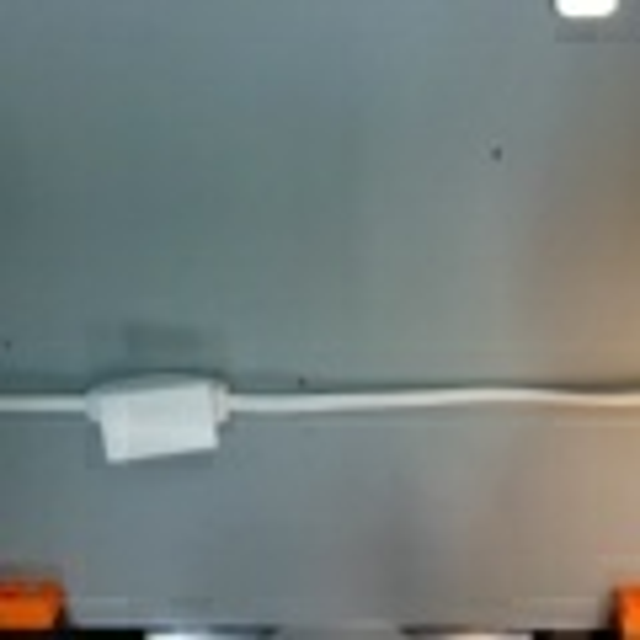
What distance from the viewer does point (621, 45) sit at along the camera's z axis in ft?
0.969

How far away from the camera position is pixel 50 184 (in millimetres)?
315

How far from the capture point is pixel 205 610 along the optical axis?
394 mm

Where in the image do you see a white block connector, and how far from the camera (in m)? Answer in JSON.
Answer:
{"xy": [152, 418], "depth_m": 0.324}

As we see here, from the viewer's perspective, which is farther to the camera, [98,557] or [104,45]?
[98,557]

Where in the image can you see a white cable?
[429,397]

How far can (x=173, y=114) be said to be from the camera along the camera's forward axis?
305 mm

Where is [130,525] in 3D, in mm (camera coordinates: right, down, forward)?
(-99, 83, 374)

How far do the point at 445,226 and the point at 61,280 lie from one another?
156 millimetres

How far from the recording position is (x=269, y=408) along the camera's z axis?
33.7 cm

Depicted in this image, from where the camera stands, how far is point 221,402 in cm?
33.4

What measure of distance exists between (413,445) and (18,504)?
18.0cm

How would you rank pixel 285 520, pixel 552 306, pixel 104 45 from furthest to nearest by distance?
pixel 285 520
pixel 552 306
pixel 104 45

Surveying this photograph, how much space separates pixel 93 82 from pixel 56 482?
0.175 metres

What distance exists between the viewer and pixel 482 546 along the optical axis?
0.376 meters

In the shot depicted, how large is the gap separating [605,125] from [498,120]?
0.040m

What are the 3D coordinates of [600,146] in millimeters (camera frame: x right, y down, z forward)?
(96, -75, 308)

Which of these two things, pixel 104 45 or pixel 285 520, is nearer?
pixel 104 45

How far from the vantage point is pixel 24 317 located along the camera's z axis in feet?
1.098
